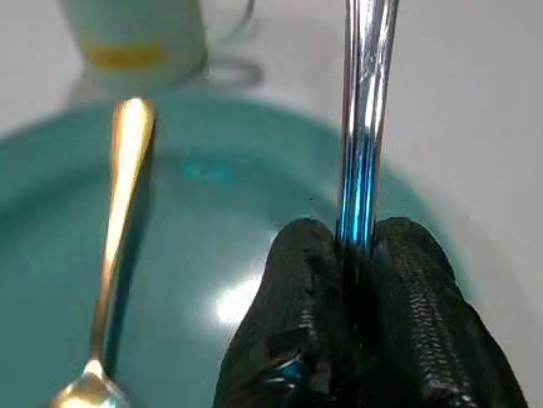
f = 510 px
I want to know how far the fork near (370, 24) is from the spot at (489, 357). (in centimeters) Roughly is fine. I get 6 centimeters.
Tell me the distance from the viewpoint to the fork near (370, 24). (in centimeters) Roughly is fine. 9 centimeters from the camera.
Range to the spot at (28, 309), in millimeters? That's 202 millimeters.
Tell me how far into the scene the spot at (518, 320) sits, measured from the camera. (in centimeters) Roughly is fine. About 20 centimeters.
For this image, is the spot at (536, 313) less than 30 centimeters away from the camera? yes
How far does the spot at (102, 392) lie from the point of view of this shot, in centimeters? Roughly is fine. I'd say 17 centimeters.
